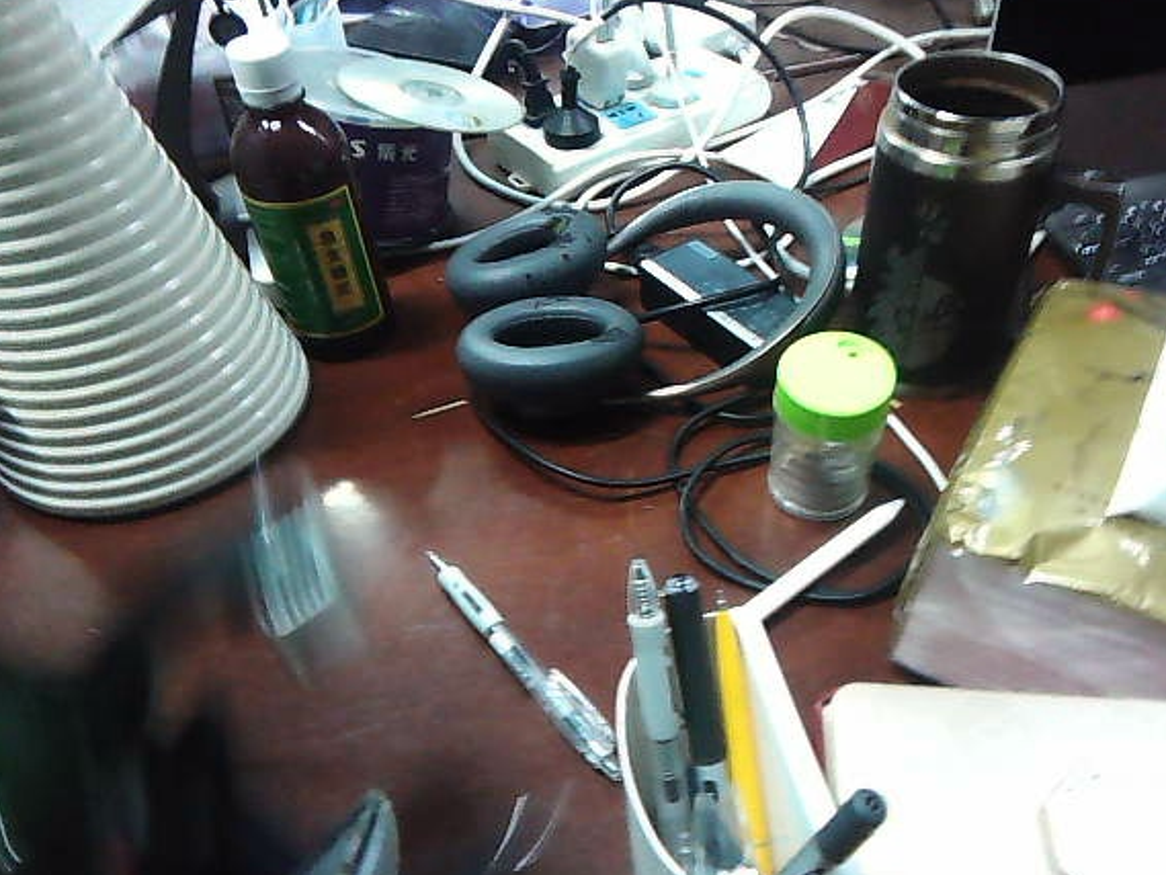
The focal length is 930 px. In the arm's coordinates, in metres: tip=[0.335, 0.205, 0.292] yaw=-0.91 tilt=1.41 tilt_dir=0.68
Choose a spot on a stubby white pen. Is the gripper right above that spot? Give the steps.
Stubby white pen: at (822, 560)
Where the gripper would land: below the image
Error right in the image ≈ 0.079 m
Error up in the image ≈ 0.241 m
Image right, in the arm's axes = (cos(yaw), sin(yaw)) = (cos(-0.91), sin(-0.91)) = (0.614, -0.790)
Image up, in the arm's axes = (-sin(yaw), cos(yaw)) = (0.790, 0.614)
Move = error right × image right + error up × image up = 0.079 × (0.614, -0.790) + 0.241 × (0.790, 0.614) = (0.239, 0.086) m
Goal = tip + move = (0.335, 0.205) + (0.239, 0.086) = (0.574, 0.291) m
Length of the move = √(0.239² + 0.086²) = 0.254 m
Lined up (within 0.02 m)? 0.254 ≥ 0.02, so no
